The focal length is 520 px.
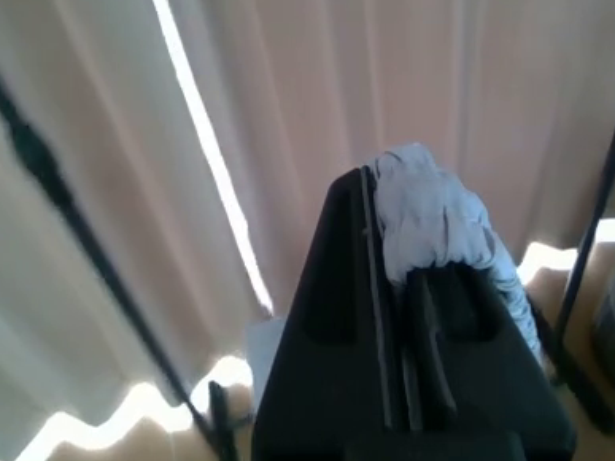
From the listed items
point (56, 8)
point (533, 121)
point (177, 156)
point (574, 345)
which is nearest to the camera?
point (56, 8)

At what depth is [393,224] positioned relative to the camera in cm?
9.6

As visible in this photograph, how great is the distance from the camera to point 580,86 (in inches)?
37.39

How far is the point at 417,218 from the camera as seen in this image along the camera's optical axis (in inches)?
3.79

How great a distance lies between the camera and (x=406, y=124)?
885mm

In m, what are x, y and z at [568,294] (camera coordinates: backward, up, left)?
(-1.036, -0.131, -0.532)

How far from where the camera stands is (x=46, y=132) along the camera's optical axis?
705 mm

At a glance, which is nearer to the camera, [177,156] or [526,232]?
[177,156]

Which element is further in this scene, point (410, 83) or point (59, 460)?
point (59, 460)

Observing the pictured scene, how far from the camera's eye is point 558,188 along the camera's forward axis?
1.127 metres

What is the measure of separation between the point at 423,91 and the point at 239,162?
320 millimetres

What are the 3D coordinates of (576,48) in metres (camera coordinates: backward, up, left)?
(-0.882, 0.324, -0.478)

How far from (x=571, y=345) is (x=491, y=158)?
478 mm

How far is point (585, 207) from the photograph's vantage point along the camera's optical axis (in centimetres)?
118.8

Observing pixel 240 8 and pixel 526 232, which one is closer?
pixel 240 8

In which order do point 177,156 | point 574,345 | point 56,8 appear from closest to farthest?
point 56,8
point 177,156
point 574,345

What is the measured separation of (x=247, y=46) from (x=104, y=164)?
27.8 centimetres

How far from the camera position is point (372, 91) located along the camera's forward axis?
32.89 inches

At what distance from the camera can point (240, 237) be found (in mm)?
936

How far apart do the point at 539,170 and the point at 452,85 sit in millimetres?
356

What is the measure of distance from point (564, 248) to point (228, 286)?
33.59 inches

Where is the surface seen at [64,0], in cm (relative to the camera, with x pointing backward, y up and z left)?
(-62.8, 27.4, 28.8)

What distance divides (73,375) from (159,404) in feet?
0.688
